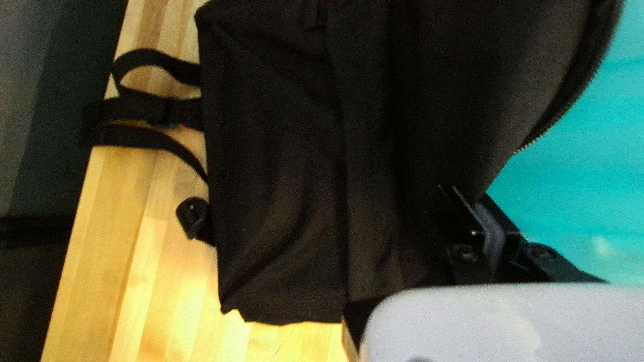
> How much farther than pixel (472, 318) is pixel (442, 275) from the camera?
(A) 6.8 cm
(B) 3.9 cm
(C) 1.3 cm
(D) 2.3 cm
B
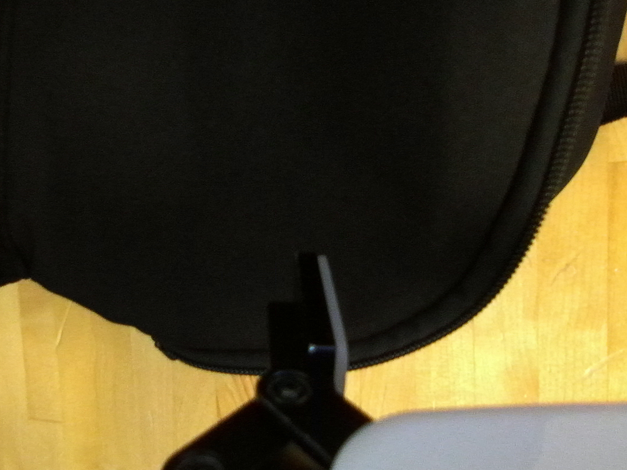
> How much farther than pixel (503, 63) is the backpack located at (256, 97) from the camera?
2.7 cm
